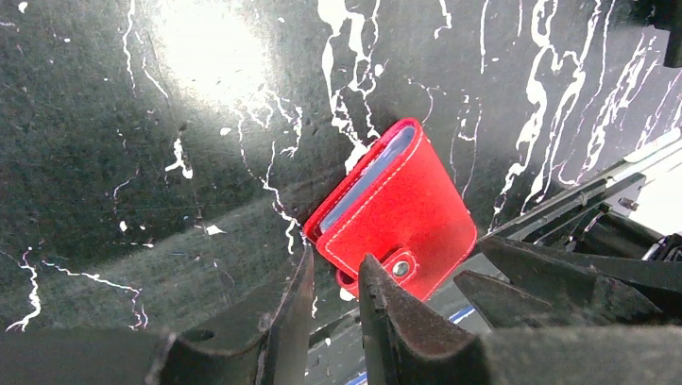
In terms of distance to the camera, which is greater: the spot at [520, 29] or the spot at [187, 242]?
Answer:
From the camera's viewpoint, the farther of the spot at [520, 29] and the spot at [187, 242] is the spot at [520, 29].
closer to camera: the spot at [421, 109] or the spot at [250, 360]?
Answer:
In the depth comparison of the spot at [421, 109] and the spot at [250, 360], the closer one is the spot at [250, 360].
Say the depth of the spot at [414, 110]. (Unit: cm)
Answer:
Measured from the camera, the spot at [414, 110] is 20.4cm away.
